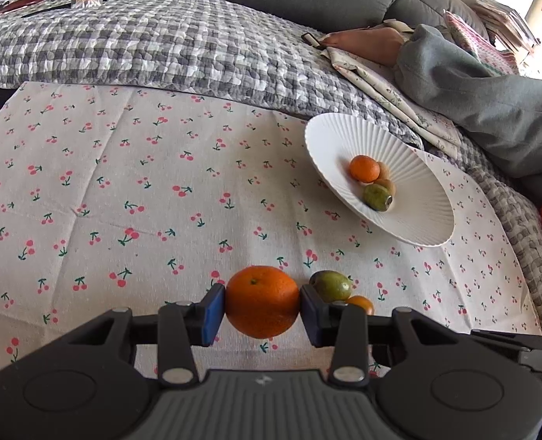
Q: I'm wondering how far point [188, 367] is from the checked quilt at [149, 45].
A: ~41 cm.
Q: depth from camera for point [293, 166]
A: ~33 cm.
Q: Depth of the checked quilt at [149, 45] from the viewer?
A: ~33 cm.
Q: Checking: how far is point [164, 64] from point [293, 166]?
A: ~22 cm.
Q: Is point [164, 64] nearer the camera than point [278, 210], or is it the reverse?
A: Point [278, 210].
Q: How distant is point [176, 154] from point [91, 14]?
A: ~35 cm.
